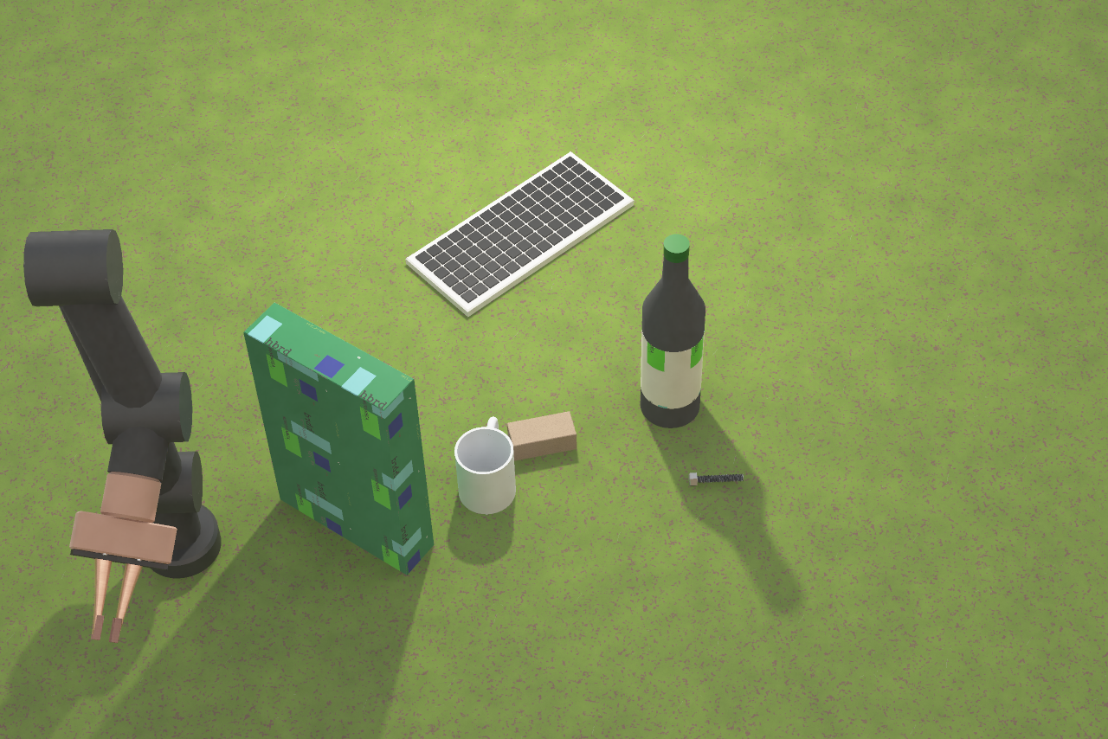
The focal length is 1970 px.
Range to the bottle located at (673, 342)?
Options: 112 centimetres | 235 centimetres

235 centimetres

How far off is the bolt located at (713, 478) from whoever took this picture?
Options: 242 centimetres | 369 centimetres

242 centimetres

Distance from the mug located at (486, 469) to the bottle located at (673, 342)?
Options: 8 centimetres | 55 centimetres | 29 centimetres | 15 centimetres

29 centimetres

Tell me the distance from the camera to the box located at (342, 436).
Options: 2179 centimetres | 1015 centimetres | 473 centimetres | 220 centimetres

220 centimetres

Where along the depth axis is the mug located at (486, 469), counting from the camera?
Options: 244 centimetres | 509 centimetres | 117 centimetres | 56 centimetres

244 centimetres

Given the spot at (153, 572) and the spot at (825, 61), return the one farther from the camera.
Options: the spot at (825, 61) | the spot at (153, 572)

the spot at (825, 61)

